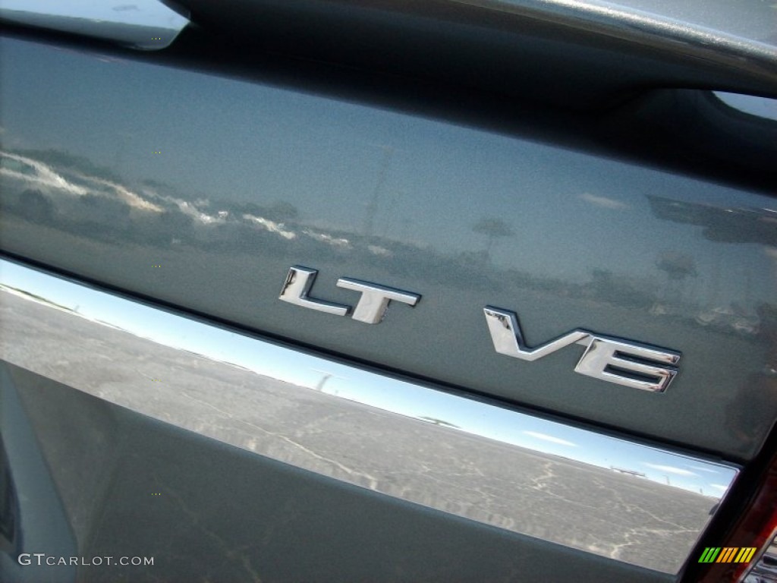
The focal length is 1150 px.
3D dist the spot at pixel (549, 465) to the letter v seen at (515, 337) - 7 cm
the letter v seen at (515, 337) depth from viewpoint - 56 cm
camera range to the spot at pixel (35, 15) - 68 cm
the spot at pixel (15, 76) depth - 63 cm
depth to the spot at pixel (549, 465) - 57 cm
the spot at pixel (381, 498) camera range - 59 cm
